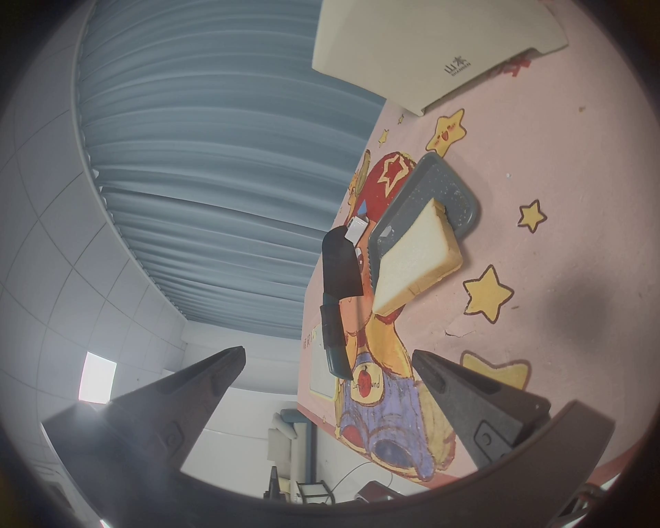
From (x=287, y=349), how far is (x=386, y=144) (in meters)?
3.91

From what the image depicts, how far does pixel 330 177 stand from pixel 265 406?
3941 millimetres

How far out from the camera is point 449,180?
134 millimetres

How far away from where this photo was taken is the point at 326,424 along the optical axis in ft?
0.98

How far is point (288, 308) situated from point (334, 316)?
224.3 cm

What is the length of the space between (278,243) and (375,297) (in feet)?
4.22

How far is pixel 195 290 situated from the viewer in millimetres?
2050

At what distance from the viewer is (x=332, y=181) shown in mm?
1023

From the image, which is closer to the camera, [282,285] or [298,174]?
[298,174]

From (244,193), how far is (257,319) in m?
2.27

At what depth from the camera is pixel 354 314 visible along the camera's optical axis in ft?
0.99

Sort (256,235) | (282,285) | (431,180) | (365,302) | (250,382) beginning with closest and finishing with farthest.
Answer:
(431,180) < (365,302) < (256,235) < (282,285) < (250,382)

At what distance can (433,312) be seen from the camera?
0.14 metres

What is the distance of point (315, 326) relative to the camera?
23.40 inches

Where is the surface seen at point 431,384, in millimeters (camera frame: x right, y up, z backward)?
(51, -61, -72)

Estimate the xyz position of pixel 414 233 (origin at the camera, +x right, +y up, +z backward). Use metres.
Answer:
(0.076, 0.027, -0.152)

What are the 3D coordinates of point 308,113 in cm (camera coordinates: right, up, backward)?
(-10.2, 71.9, -69.6)

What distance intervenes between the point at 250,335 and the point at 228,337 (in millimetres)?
468

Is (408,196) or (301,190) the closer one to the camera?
(408,196)

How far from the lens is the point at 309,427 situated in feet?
7.62

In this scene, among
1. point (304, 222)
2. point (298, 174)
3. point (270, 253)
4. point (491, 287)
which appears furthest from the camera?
point (270, 253)

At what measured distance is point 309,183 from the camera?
3.369 feet

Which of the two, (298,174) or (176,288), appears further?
(176,288)
